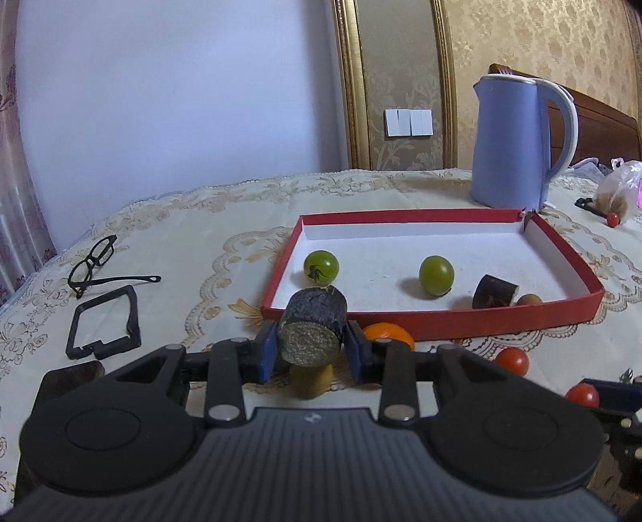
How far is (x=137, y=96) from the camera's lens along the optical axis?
2.519 ft

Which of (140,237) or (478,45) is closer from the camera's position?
(140,237)

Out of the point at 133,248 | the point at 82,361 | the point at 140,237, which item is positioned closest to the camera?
the point at 82,361

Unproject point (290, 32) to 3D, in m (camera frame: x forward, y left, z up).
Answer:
(0.774, 0.075, 0.718)

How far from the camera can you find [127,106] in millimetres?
773

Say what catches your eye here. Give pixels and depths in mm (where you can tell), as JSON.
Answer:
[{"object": "tablecloth", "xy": [193, 249], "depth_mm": 407}, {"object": "blue kettle", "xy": [518, 141], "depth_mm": 371}, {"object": "yellowish-brown fruit", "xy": [311, 380], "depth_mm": 176}, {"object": "orange", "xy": [387, 333]}, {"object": "plastic bag", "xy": [620, 187]}, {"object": "dark cylindrical chunk", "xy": [313, 331], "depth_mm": 137}]

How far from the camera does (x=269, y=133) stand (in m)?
0.918

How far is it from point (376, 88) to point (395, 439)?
38.06 inches

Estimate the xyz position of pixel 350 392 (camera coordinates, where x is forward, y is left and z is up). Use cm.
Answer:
(18.6, -2.5, -9.3)

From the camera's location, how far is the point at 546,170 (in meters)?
0.376

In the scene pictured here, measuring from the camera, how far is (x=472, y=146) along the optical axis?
3.220 feet

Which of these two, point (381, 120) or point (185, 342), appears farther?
point (381, 120)

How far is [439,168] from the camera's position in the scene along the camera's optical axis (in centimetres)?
97.5

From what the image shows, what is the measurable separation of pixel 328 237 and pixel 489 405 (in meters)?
0.334

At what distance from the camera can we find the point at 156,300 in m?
0.303

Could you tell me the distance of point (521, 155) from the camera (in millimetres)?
377

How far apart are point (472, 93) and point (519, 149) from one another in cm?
74.2

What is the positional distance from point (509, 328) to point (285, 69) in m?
0.945
